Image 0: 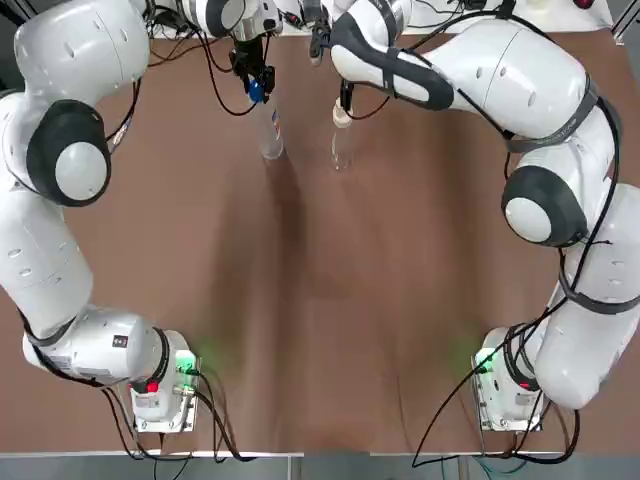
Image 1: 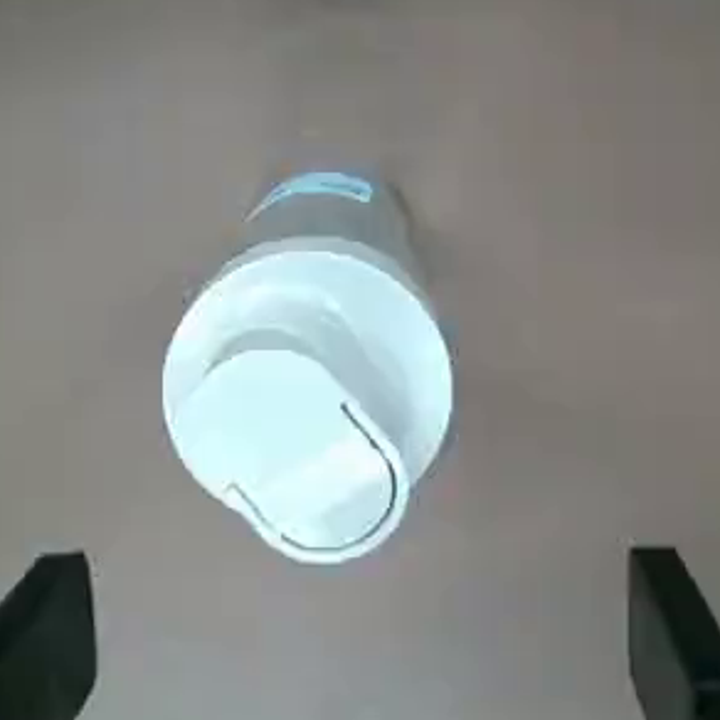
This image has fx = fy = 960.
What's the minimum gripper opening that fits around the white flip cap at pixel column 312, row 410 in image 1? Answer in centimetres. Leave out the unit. 5.8
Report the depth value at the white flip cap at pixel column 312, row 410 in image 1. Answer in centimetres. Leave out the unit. 16.5
